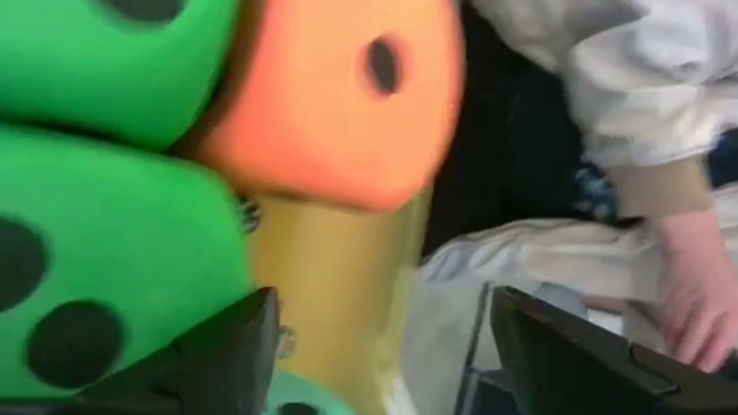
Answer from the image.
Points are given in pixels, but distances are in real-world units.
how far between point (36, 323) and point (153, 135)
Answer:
0.042 metres
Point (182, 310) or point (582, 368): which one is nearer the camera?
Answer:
point (582, 368)
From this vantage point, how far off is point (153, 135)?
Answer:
0.094 metres
